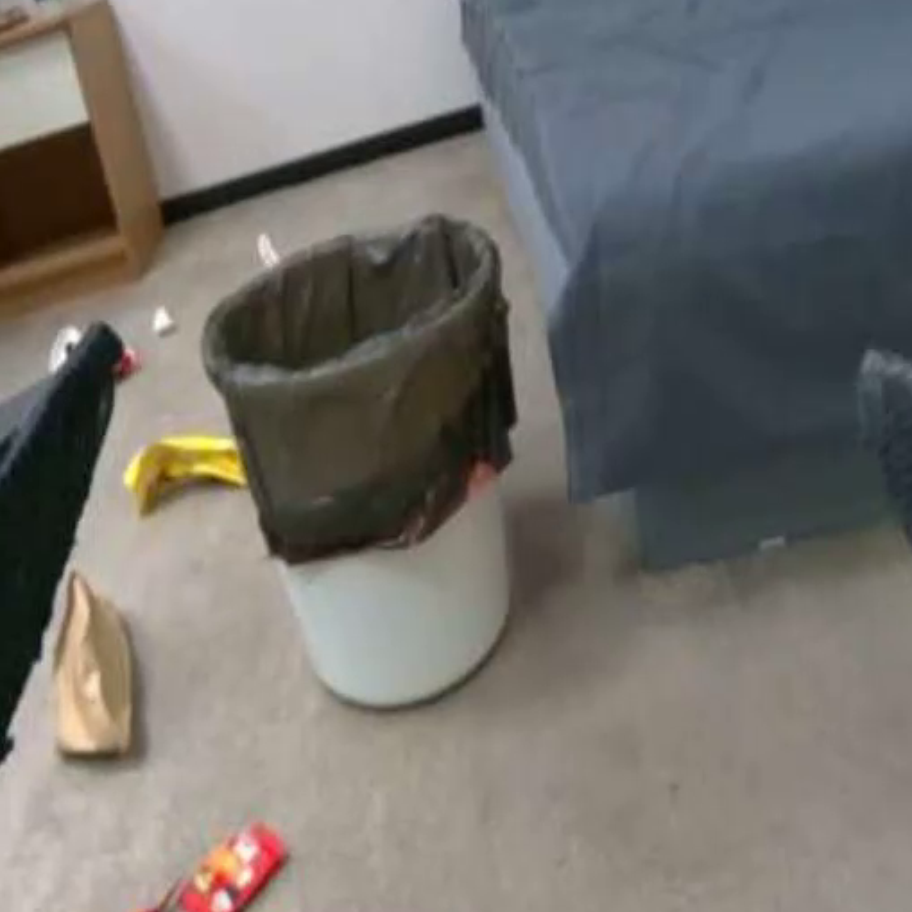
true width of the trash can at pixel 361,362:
20.8 centimeters
